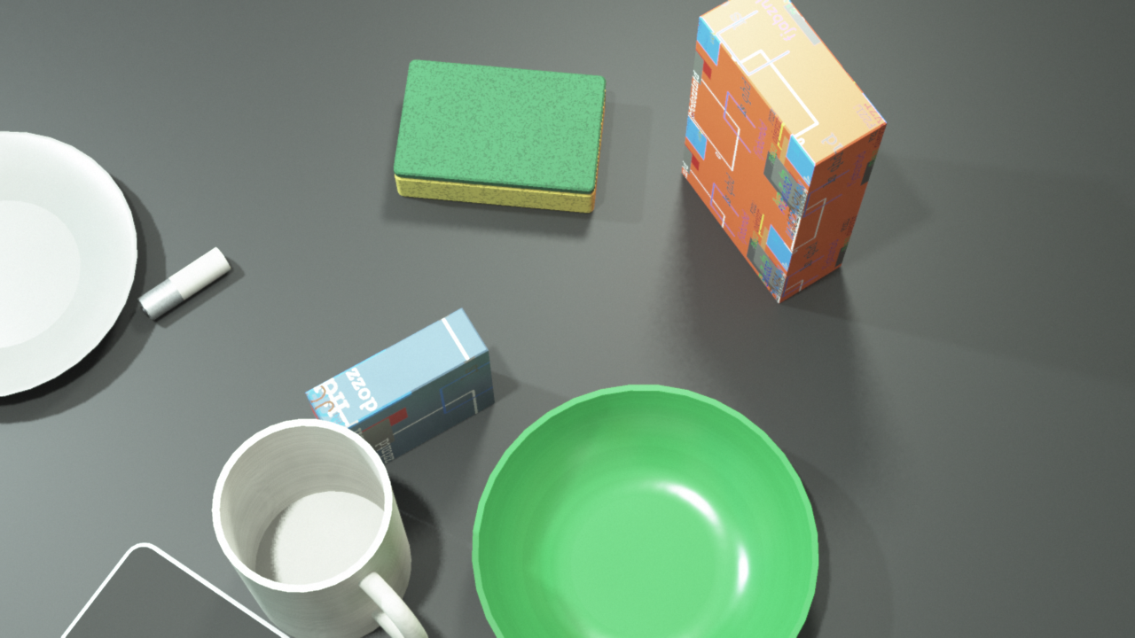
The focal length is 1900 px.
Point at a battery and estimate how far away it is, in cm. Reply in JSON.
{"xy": [183, 283], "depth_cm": 100.9}
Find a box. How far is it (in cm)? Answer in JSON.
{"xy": [778, 141], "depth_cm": 88.9}
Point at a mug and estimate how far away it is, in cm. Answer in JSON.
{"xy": [316, 531], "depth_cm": 96.7}
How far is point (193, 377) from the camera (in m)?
1.003
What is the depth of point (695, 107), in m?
0.968
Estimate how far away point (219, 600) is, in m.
0.950
